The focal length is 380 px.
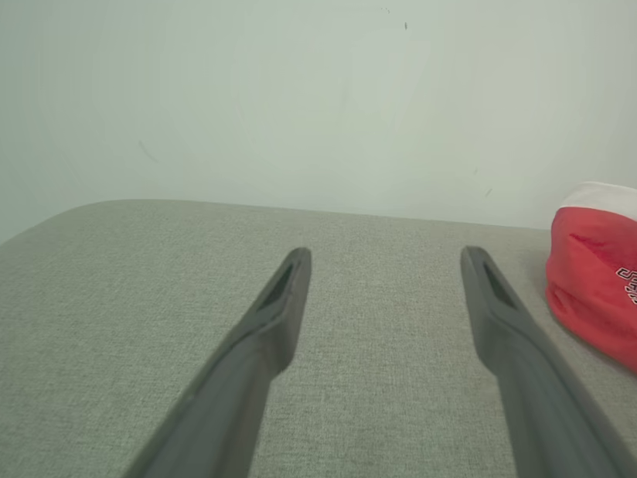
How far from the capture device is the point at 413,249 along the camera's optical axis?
0.402 metres

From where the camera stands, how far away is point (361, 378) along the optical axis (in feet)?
0.814

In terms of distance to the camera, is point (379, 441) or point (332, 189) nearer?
point (379, 441)

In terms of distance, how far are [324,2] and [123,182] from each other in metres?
0.452

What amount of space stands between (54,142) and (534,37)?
0.801m

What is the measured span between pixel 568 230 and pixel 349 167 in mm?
402

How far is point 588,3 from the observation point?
49.3cm

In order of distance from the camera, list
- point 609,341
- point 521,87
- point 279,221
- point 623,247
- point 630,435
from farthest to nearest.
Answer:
point 521,87 → point 279,221 → point 623,247 → point 609,341 → point 630,435

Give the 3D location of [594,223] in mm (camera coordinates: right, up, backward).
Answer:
(239, 15, -286)

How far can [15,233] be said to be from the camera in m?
0.773

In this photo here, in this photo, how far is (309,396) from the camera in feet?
0.782

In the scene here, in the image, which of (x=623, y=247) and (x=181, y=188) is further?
(x=181, y=188)

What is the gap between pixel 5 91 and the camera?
66.3cm

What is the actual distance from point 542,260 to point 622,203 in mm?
123

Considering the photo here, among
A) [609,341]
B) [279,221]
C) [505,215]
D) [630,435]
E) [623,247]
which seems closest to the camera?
[630,435]

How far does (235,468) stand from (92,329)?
0.276m

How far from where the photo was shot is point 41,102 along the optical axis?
0.664 meters

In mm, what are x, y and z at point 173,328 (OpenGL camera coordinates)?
(-106, -67, -295)

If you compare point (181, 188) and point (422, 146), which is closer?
point (422, 146)

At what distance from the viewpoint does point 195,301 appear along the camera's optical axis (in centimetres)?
32.1

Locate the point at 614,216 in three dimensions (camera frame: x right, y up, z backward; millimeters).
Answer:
(253, 20, -279)

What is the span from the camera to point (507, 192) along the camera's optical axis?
0.628 metres

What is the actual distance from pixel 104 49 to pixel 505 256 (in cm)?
65.5
